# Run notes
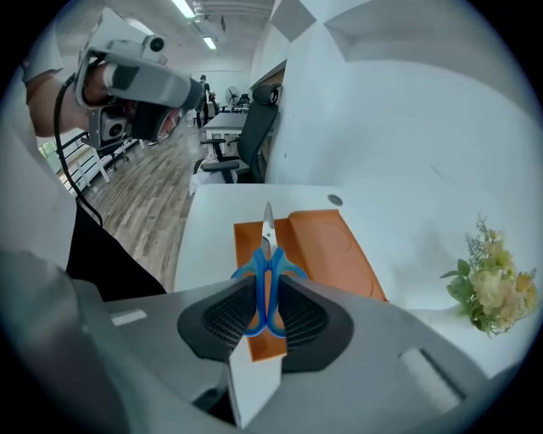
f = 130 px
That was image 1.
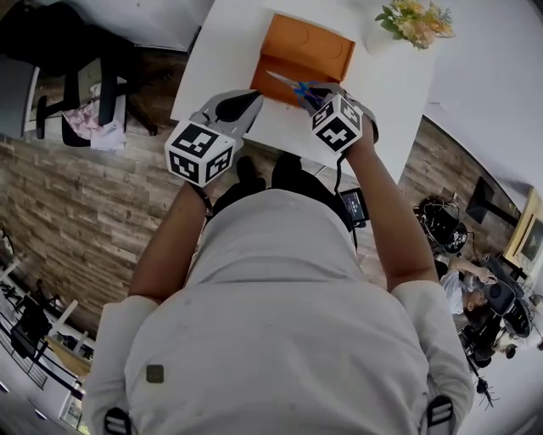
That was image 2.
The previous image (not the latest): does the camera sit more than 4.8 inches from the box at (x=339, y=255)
Yes.
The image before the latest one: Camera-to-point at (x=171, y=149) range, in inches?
Roughly 86.7 inches.
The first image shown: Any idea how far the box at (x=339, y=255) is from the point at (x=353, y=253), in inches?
Roughly 1.5 inches.
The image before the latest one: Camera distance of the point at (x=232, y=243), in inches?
Roughly 11.9 inches.
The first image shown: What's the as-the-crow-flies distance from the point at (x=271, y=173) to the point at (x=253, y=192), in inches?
Roughly 24.5 inches.
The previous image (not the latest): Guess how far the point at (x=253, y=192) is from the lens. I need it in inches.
Roughly 17.2 inches.
